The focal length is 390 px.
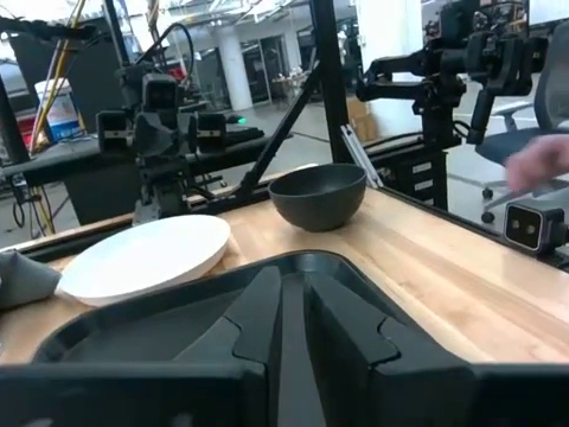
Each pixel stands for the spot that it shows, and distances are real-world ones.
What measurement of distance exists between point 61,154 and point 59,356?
2.570ft

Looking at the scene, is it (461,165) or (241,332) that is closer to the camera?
(241,332)

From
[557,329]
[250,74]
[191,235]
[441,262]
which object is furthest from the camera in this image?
[250,74]

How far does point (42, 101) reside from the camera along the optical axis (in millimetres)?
1188

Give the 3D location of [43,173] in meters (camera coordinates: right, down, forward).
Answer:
(-0.650, -0.107, 0.984)

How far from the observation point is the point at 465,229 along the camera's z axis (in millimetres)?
522

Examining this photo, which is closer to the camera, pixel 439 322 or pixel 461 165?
pixel 439 322

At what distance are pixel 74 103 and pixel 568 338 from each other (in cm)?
142.8

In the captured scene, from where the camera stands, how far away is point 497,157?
2471 mm

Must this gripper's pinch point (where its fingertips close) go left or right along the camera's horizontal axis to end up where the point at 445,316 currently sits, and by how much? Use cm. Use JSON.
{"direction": "right", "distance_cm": 14.7}

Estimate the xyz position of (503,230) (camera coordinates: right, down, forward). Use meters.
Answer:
(0.254, 0.020, 0.463)

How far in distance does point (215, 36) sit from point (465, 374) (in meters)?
5.202

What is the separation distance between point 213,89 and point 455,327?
488.7 centimetres

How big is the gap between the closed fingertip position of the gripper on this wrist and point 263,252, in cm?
45.9

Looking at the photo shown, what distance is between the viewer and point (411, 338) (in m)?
0.068

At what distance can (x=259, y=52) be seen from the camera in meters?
4.833

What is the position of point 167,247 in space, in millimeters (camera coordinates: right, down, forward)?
(-200, 58, 643)

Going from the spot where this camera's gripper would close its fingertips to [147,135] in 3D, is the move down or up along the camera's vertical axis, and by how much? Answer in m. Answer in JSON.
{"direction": "up", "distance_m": 0.128}

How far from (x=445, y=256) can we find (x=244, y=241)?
293 millimetres

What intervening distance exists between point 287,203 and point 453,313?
27.3 centimetres

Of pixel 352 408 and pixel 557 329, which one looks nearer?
pixel 352 408

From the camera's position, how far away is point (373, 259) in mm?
493

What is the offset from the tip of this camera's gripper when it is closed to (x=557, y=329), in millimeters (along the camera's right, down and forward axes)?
(224, 76, 222)

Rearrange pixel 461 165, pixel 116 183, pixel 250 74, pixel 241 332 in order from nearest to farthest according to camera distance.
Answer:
pixel 241 332 → pixel 116 183 → pixel 461 165 → pixel 250 74

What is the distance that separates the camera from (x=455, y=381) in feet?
0.142

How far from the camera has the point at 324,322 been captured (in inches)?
3.49

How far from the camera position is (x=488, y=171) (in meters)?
3.066
